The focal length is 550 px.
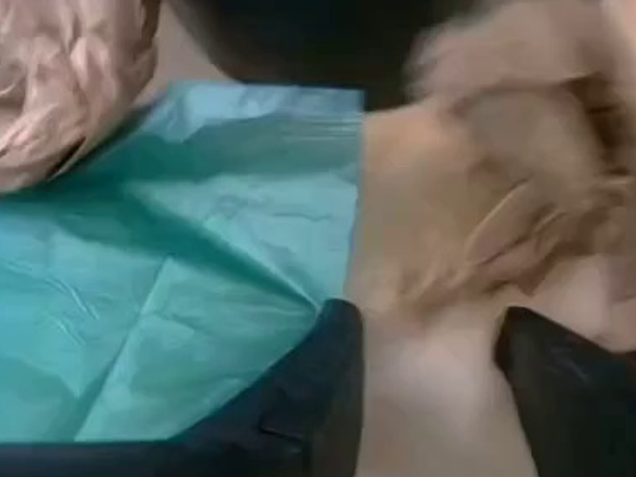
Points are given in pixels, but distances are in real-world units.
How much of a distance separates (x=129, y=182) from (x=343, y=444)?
0.283 ft

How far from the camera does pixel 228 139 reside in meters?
0.13

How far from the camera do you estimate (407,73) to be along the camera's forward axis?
13.3 cm

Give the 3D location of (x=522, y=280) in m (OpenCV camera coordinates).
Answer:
(0.045, 0.009, 0.116)

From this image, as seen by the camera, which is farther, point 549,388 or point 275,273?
point 275,273

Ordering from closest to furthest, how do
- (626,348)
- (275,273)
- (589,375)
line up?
1. (589,375)
2. (626,348)
3. (275,273)

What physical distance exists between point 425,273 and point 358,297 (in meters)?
0.02

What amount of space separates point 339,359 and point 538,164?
6.9cm

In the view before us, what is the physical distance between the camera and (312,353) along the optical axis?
83 mm

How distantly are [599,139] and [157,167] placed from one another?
0.10 metres

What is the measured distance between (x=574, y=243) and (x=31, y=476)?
0.11 metres

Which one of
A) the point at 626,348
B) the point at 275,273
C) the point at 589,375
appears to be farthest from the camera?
the point at 275,273

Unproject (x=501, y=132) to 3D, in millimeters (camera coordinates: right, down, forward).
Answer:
(43, -25, 122)

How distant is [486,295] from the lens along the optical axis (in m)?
0.12

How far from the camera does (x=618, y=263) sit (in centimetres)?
11.2

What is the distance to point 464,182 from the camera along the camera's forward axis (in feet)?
0.40

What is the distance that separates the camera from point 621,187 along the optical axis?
114 millimetres

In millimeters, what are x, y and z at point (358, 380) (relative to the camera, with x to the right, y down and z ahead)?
(7, 25, 95)

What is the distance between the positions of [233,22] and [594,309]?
0.349ft

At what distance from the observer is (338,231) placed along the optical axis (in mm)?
126

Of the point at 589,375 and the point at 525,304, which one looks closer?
the point at 589,375

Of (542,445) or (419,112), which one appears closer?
(542,445)

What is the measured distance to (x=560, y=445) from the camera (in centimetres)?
7.5
